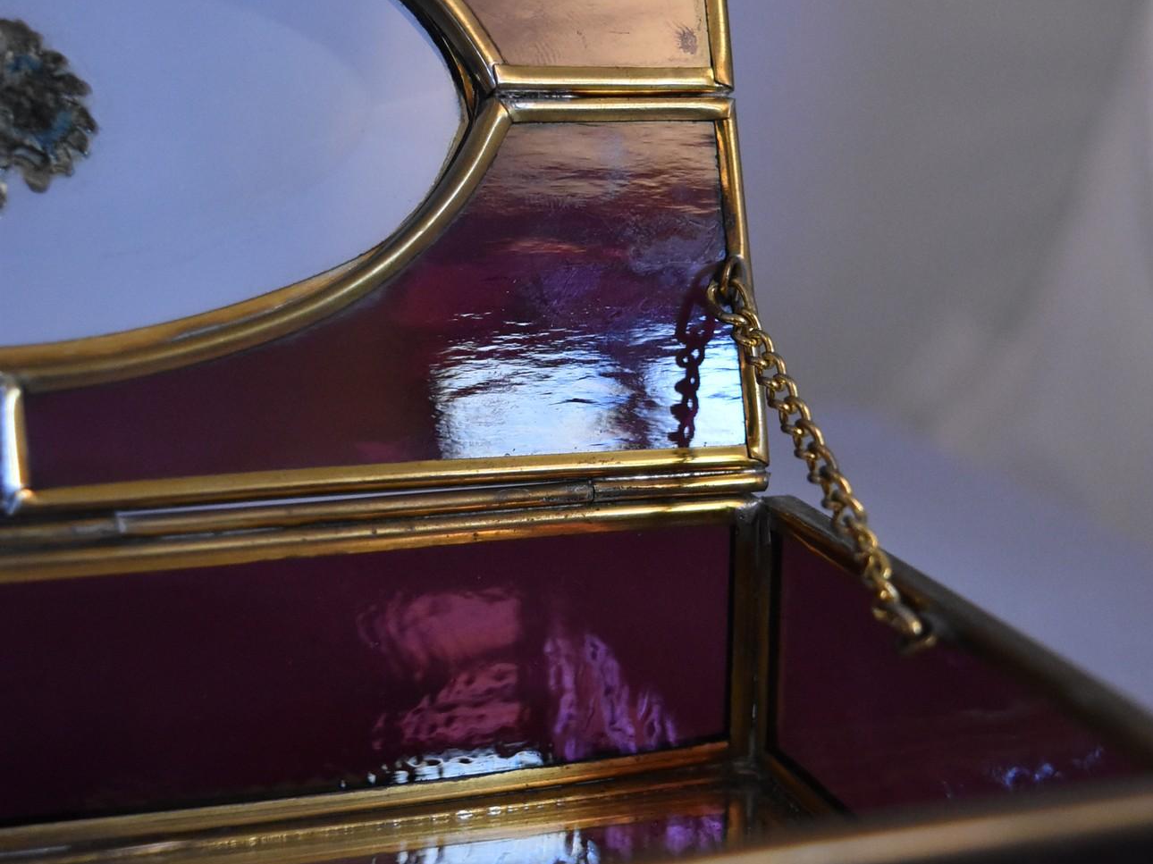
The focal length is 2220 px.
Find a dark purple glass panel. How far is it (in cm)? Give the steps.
Position in the image: (464, 334)
Opposite edges: (37, 479), (723, 250)
Size in the image = √((723 − 37)² + (479 − 250)²) = 723 px
Actual size ≈ 9.3 cm
Distance from the camera = focal length × actual size ÷ size in the image = 2220 × 9.3 ÷ 723 = 28.6 cm
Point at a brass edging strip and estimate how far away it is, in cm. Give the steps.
Position in the image: (741, 248)
Opposite edges: (733, 108), (761, 465)
Size in the image = √((761 − 733)² + (465 − 108)²) = 358 px
Actual size ≈ 4.8 cm
Distance from the camera = focal length × actual size ÷ size in the image = 2220 × 4.8 ÷ 358 = 29.8 cm
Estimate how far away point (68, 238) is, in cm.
28.4
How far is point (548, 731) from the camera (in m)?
0.294
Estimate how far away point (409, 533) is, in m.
0.282
